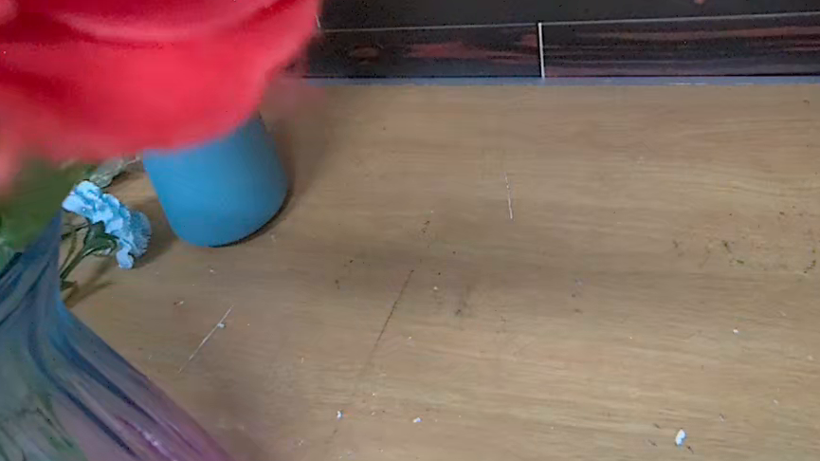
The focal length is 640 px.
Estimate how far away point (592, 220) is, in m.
0.446
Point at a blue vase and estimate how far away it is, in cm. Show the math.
Pixel: (218, 185)
Edges: (162, 207), (282, 165)
Size in pixels = sqrt((282 - 162)^2 + (207 - 165)^2) = 127 px
Real size ≈ 9.5 cm
Distance from the camera = focal length * real size / size in pixels = 640 * 9.5 / 127 = 47.9 cm
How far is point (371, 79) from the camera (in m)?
0.671
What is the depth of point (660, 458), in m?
0.318
